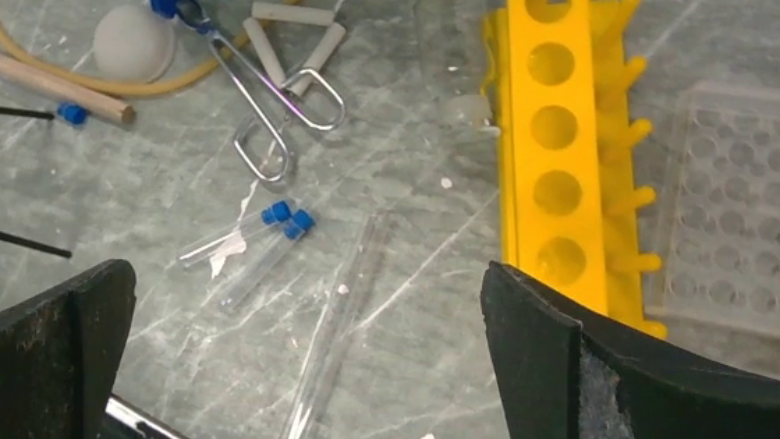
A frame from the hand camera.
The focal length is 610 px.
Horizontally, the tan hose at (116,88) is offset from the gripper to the left.
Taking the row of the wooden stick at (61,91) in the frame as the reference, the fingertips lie below it.
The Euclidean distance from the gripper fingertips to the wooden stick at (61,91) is 36 cm.
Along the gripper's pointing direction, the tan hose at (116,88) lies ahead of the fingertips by 26 cm.
